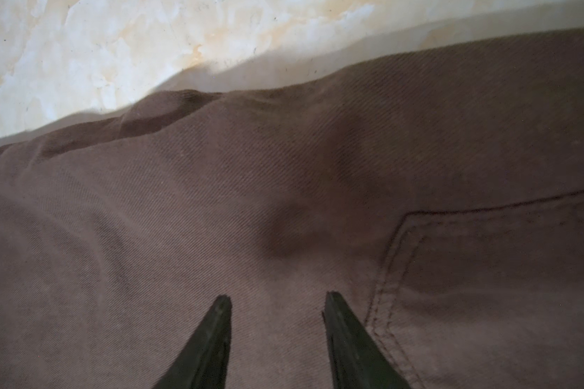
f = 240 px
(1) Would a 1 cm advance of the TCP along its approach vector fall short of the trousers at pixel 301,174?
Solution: Yes
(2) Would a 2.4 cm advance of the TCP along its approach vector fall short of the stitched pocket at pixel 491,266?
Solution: No
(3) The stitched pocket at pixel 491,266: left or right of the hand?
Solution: From the hand's current position, the stitched pocket at pixel 491,266 is to the right.
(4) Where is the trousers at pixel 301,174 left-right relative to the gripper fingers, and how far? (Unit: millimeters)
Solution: Lining my fingers up with the trousers at pixel 301,174 takes a sideways move of 11 mm to the right.
